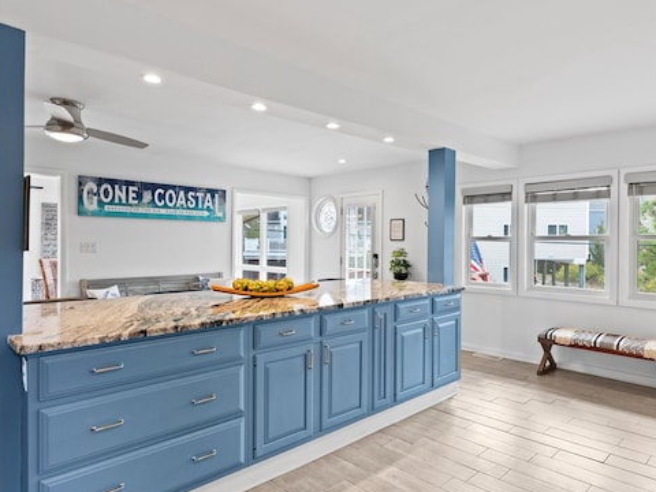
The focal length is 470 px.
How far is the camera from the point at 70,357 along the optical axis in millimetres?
1935

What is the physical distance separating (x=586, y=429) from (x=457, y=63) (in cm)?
267

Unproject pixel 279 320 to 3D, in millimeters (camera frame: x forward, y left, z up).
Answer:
(2631, 266, -413)

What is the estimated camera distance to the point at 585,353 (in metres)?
4.57

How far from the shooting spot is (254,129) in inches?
176

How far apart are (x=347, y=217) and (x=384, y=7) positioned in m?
5.00

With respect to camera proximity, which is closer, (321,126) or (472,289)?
(321,126)

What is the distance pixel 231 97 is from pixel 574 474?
2.92 meters

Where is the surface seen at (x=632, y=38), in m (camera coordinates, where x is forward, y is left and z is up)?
(2.38, -1.62, 1.10)

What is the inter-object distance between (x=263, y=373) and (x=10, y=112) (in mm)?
1653

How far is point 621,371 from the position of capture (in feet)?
14.2

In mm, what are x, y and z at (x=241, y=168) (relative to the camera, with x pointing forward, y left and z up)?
(6777, 1237, 1115)

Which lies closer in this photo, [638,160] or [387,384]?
[387,384]

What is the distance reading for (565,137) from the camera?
4589 mm

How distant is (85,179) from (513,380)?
5.04 m

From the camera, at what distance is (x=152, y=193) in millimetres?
5979

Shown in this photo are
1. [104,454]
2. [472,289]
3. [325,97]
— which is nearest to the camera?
[104,454]

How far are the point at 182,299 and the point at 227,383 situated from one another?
0.86m

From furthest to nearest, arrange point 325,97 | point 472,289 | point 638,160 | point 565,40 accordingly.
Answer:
1. point 472,289
2. point 638,160
3. point 325,97
4. point 565,40

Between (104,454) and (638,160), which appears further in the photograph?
(638,160)

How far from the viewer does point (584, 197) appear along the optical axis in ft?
14.9

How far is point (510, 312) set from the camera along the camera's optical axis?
5152mm

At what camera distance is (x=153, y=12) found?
2238 mm
